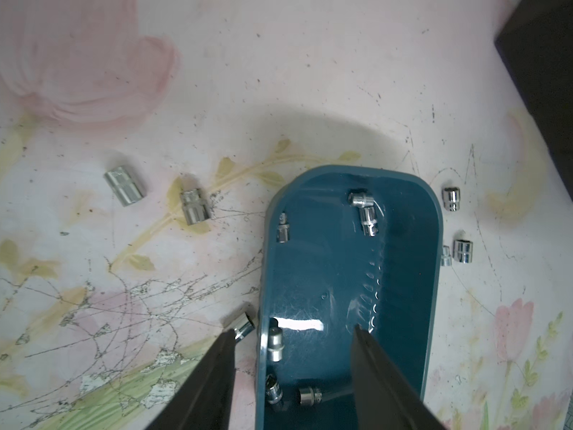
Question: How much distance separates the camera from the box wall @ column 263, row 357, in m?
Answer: Approximately 0.175 m

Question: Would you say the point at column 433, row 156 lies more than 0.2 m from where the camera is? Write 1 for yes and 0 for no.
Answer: 1

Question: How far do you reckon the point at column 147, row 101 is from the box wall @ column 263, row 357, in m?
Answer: Approximately 0.202 m

